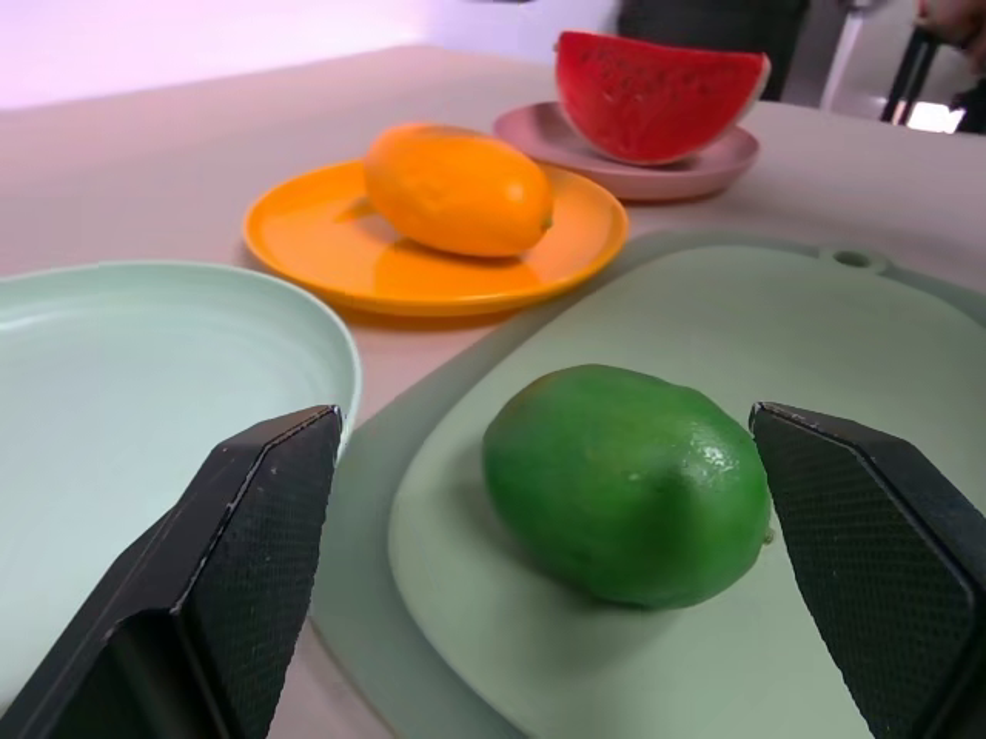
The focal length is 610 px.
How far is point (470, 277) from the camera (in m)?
0.270
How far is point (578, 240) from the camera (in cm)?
28.7
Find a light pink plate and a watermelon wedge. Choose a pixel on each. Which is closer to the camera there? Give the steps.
Light pink plate: at (535, 130), depth ≈ 43.8 cm
Watermelon wedge: at (649, 103), depth ≈ 37.2 cm
Compare the depths: 37.2 < 43.8
Answer: watermelon wedge
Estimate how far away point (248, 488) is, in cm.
6.8
